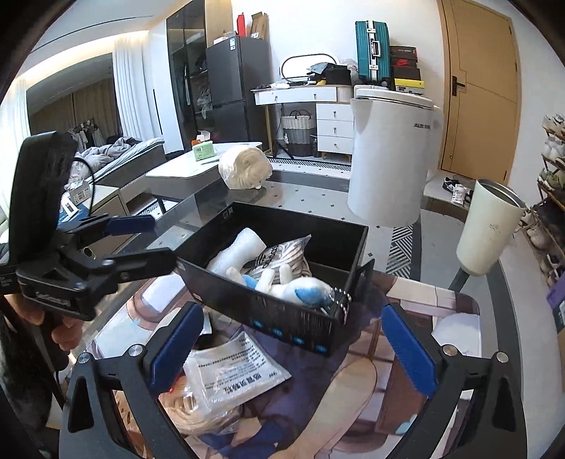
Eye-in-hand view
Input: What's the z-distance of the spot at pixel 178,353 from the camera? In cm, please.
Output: 7.2 cm.
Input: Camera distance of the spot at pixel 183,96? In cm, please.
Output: 211.7 cm.
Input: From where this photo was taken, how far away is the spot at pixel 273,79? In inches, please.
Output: 78.0 in.
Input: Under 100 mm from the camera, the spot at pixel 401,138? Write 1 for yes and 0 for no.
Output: 0
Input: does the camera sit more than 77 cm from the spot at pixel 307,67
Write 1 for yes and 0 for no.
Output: 1
